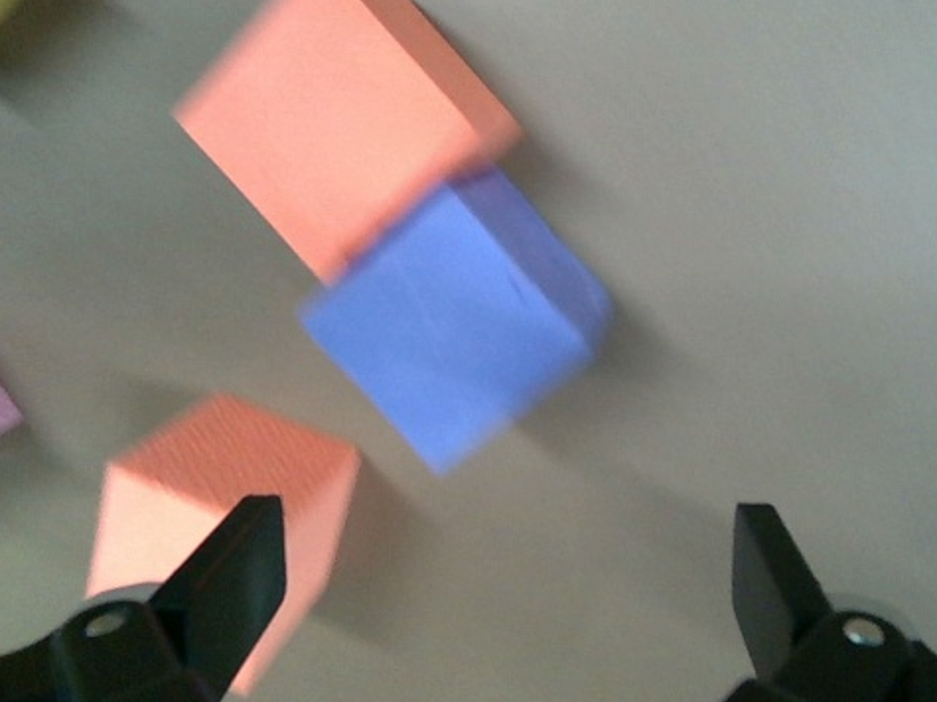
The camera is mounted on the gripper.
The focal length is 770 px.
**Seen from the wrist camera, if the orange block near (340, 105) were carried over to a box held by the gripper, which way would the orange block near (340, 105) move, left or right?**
right

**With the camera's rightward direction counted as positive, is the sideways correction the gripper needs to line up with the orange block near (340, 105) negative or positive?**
negative

